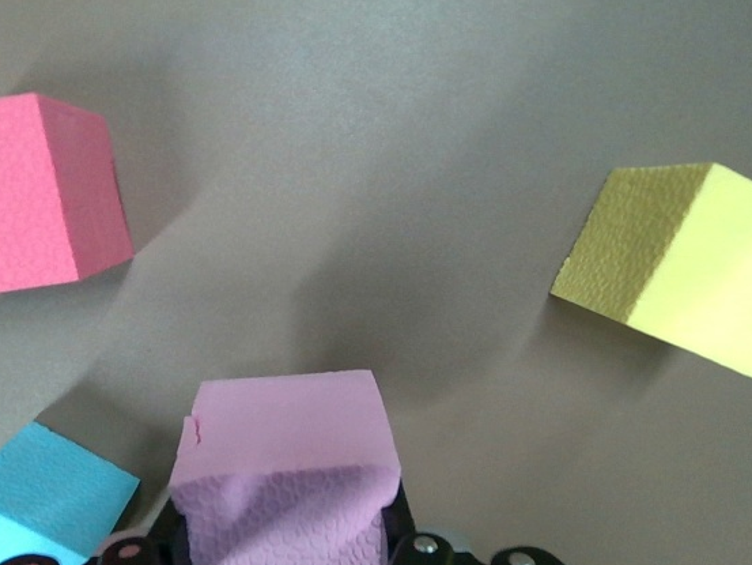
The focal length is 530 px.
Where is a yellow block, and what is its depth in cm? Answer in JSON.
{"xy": [677, 263], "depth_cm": 17.8}
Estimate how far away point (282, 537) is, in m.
0.13
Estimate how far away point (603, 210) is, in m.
0.22
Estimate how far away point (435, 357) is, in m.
0.24
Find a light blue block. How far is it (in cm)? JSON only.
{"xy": [22, 512], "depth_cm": 20.1}
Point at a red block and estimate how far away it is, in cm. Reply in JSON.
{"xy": [3, 192], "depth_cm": 16.9}
